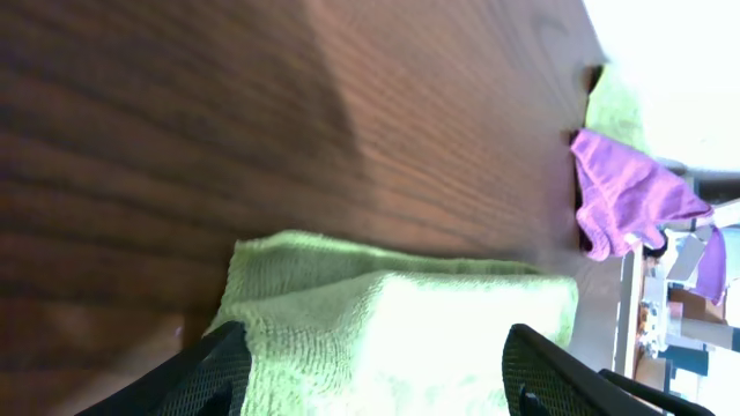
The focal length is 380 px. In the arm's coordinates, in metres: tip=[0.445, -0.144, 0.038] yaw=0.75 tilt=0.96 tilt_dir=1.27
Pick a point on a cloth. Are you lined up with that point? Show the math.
Cloth: pixel (393, 329)
Spot straight below the gripper: (294, 316)
Gap right in the image ≈ 0.049 m
Gap up in the image ≈ -0.017 m
Image right, in the arm's axes = (cos(yaw), sin(yaw)) = (cos(0.75), sin(0.75)) = (0.732, 0.682)
Image up, in the arm's axes = (-sin(yaw), cos(yaw)) = (-0.682, 0.732)
Move = gap right × image right + gap up × image up = 0.049 × (0.732, 0.682) + (-0.017) × (-0.682, 0.732) = (0.047, 0.021) m
Target = tip + move = (0.445, -0.144) + (0.047, 0.021) = (0.492, -0.123) m
Distance to move = √(0.047² + 0.021²) = 0.051 m
Lined up (within 0.02 m)? 0.051 ≥ 0.02, so no
